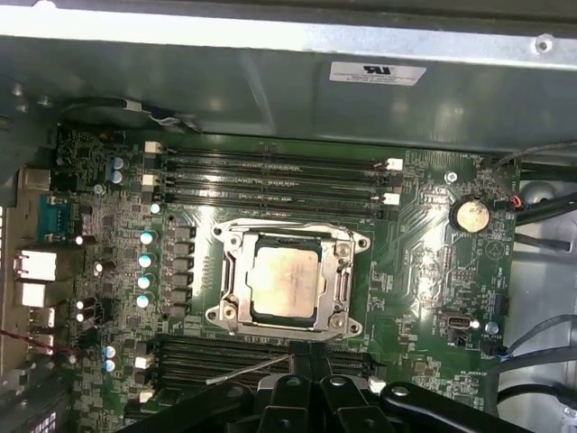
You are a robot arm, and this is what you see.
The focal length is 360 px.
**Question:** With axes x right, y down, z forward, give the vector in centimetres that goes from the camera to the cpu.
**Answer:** (-0.3, 4.1, 22.8)

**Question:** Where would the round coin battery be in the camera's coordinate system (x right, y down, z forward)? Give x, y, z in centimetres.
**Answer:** (11.4, -0.4, 22.4)

